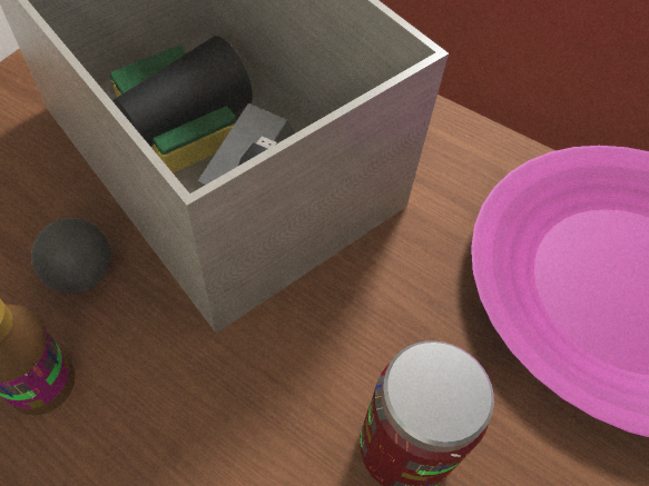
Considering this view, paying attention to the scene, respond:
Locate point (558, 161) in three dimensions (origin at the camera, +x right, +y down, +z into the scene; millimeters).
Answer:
(202, -71, 569)

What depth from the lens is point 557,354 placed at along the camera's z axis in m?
0.48

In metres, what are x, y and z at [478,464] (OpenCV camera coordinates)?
(0.105, 0.152, 0.447)

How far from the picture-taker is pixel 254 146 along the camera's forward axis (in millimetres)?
478

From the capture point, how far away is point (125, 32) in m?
0.60

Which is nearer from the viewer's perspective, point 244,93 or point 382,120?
point 382,120

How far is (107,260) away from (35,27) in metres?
0.18

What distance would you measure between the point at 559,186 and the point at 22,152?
1.588 feet

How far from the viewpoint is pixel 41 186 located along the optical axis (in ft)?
1.82

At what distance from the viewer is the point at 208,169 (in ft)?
1.61

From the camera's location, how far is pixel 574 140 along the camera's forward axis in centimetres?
93.5

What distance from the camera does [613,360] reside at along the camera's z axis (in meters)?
0.49

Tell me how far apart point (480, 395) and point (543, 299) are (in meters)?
0.19

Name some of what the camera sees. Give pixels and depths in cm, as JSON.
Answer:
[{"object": "ball", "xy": [70, 256], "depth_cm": 45.6}, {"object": "bottle", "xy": [13, 354], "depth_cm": 37.9}, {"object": "jar", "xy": [424, 416], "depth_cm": 34.0}, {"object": "cup", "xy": [187, 90], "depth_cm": 54.0}]

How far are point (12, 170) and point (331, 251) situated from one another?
302 mm

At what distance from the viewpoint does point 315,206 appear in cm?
44.7
